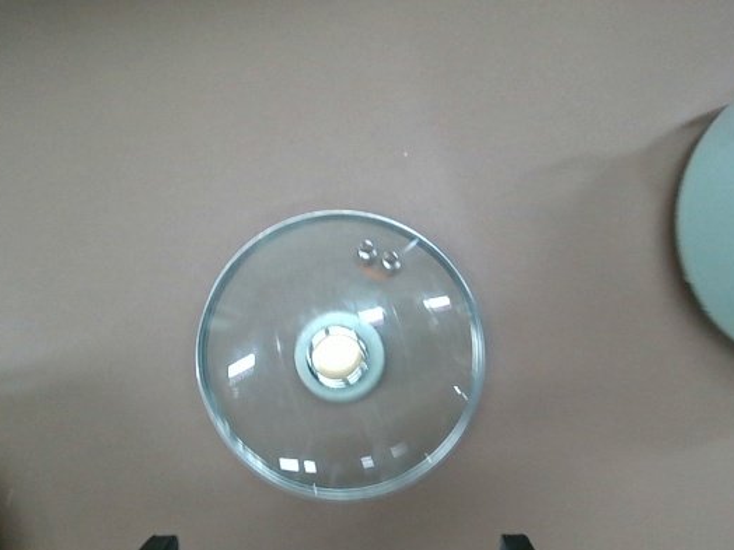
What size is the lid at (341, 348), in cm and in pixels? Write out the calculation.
True size ≈ 24.1 cm
Edges: (341, 210), (341, 500)
Size in pixels = 500 - 210 = 290 px
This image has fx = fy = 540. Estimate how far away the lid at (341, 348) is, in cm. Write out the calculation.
Depth = focal length * true size / size in pixels = 540 * 24.1 / 290 = 44.9 cm
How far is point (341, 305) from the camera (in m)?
0.452
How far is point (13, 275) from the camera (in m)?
0.447
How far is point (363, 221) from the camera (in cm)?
45.2
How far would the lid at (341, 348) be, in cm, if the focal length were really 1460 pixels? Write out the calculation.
Depth = focal length * true size / size in pixels = 1460 * 24.1 / 290 = 121.3 cm
